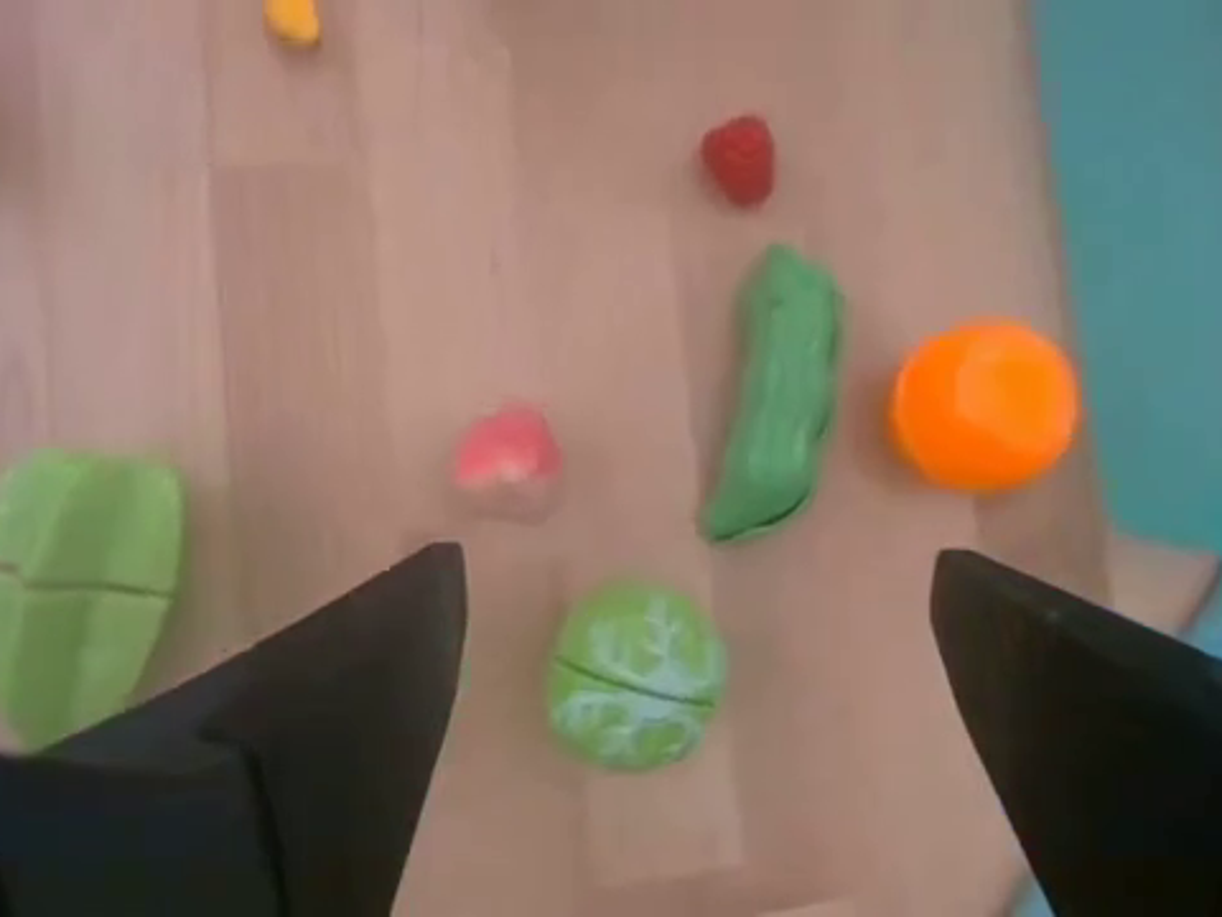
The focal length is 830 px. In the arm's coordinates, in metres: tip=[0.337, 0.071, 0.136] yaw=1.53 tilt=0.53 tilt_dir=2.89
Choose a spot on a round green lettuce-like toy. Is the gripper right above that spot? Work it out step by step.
Round green lettuce-like toy: pixel (635, 673)
Where the gripper would land: (615, 590)
Error right in the image ≈ 0.004 m
Error up in the image ≈ -0.022 m
Image right, in the arm's axes = (cos(yaw), sin(yaw)) = (cos(1.53), sin(1.53)) = (0.041, 0.999)
Image up, in the arm's axes = (-sin(yaw), cos(yaw)) = (-0.999, 0.041)
Move = error right * image right + error up * image up = 0.004 * (0.041, 0.999) + (-0.022) * (-0.999, 0.041) = (0.022, 0.003) m
Target = tip + move = (0.337, 0.071) + (0.022, 0.003) = (0.359, 0.074) m
Distance to move = sqrt(0.022^2 + 0.003^2) = 0.022 m
Lined up (within 0.02 m)? 0.022 >= 0.02, so no
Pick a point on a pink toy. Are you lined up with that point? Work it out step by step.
Pink toy: pixel (507, 457)
Where the gripper would land: (615, 590)
Error right in the image ≈ -0.030 m
Error up in the image ≈ 0.036 m
Image right, in the arm's axes = (cos(yaw), sin(yaw)) = (cos(1.53), sin(1.53)) = (0.041, 0.999)
Image up, in the arm's axes = (-sin(yaw), cos(yaw)) = (-0.999, 0.041)
Move = error right * image right + error up * image up = -0.030 * (0.041, 0.999) + 0.036 * (-0.999, 0.041) = (-0.037, -0.028) m
Target = tip + move = (0.337, 0.071) + (-0.037, -0.028) = (0.300, 0.043) m
Distance to move = sqrt((-0.037)^2 + (-0.028)^2) = 0.046 m
Lined up (within 0.02 m)? 0.046 >= 0.02, so no
